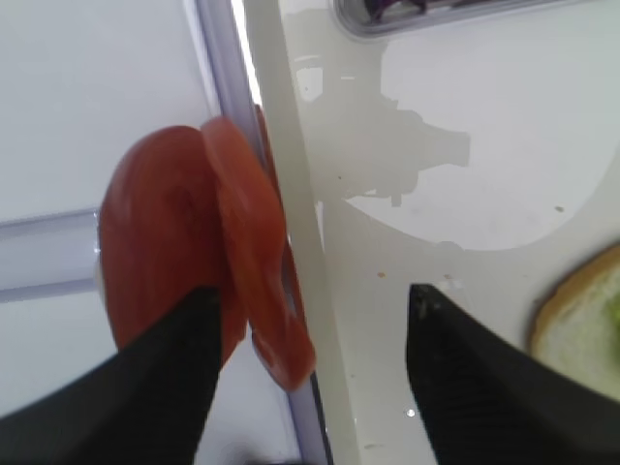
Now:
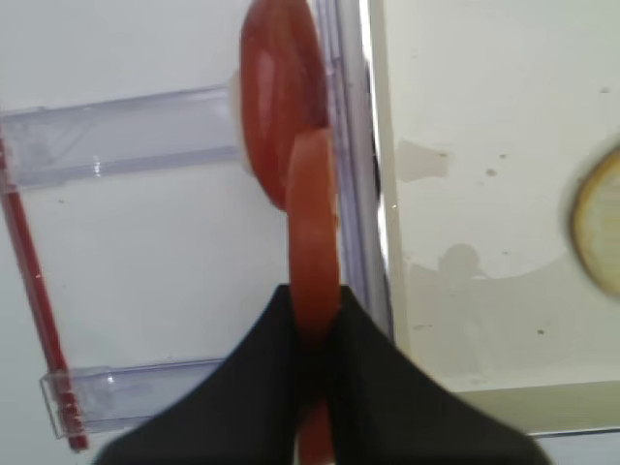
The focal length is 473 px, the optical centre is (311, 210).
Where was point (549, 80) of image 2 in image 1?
[498, 198]
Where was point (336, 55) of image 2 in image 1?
hidden
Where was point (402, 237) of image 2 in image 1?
[342, 358]
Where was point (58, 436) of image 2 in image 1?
out of view
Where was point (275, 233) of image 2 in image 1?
hidden
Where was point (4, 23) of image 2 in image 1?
out of view
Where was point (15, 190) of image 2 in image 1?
out of view
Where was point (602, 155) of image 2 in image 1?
[560, 275]
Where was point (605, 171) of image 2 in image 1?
[562, 301]
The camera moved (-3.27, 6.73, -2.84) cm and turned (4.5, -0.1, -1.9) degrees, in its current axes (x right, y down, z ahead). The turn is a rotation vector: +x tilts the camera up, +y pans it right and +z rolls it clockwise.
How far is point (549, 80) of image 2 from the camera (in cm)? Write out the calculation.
In image 1: (498, 198)
Lens distortion: small
Without the rotation = (498, 198) rotated by (-4.5, 0.1, 1.9) degrees = (499, 241)
Shift in y = 241 - 80 = 161 px
Pixels from centre = 241 - 210 = 31 px
Depth = (focal length * move down - pixels from centre * move ahead) / shift = (473 * 6.73 - 31 * (-2.84)) / 161 = (3183.29 - (-88.04)) / 161 = 3271.33 / 161 = 20.3 cm
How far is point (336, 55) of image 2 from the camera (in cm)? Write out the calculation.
In image 1: hidden, so can't triangulate
Depth ≈ 21.0 cm
